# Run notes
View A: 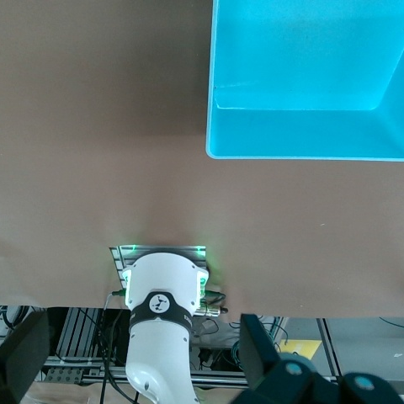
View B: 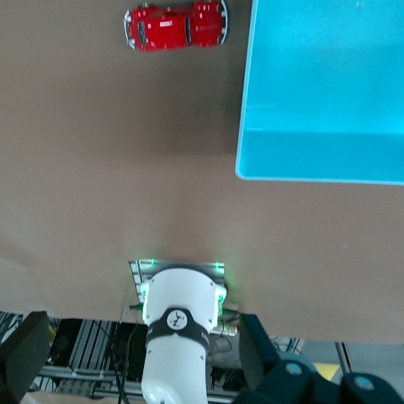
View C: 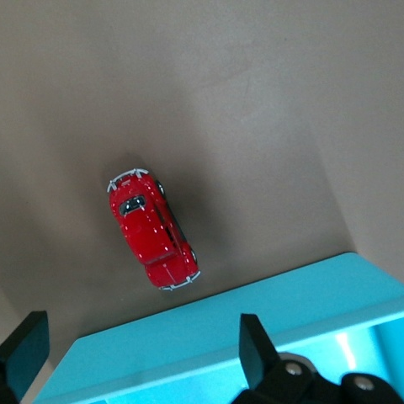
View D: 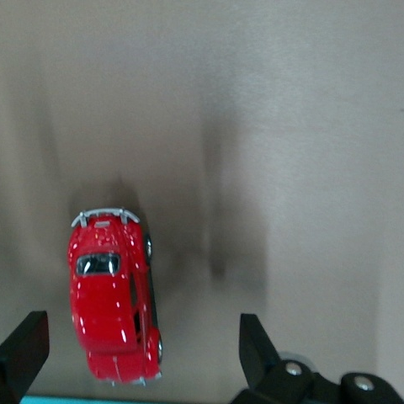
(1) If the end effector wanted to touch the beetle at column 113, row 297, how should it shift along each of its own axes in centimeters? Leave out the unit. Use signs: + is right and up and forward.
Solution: (-1.8, 0.9, 0.8)
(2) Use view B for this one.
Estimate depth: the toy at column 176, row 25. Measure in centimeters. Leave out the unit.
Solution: 34.6
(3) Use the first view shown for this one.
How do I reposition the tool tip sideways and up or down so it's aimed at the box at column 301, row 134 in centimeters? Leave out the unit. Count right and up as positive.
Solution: (17.8, 11.7)
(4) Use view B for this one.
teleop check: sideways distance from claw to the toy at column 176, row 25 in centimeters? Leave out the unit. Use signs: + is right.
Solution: 2.1
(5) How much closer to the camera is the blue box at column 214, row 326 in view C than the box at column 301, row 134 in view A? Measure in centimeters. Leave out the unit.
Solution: 14.0
